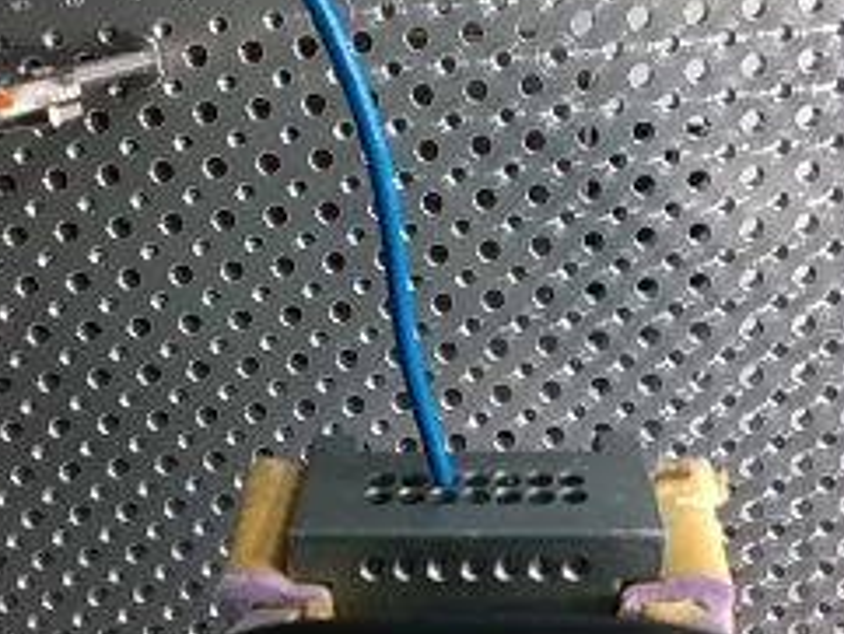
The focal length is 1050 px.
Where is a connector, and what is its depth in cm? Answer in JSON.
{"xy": [481, 548], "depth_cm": 11.1}
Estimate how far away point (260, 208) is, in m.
0.400
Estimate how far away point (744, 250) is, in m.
0.403
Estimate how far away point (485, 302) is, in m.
0.412
